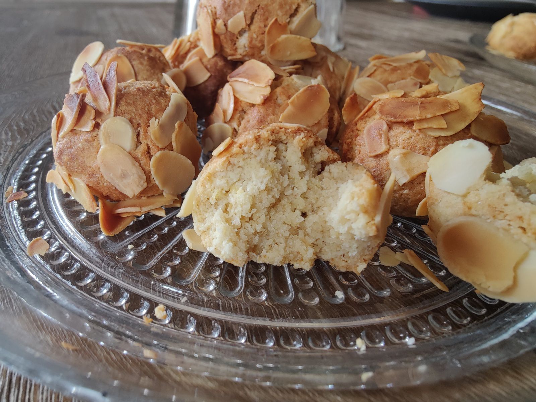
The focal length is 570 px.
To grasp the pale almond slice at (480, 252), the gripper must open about 1.2 cm.
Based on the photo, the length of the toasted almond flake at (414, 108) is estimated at 1.9 cm.
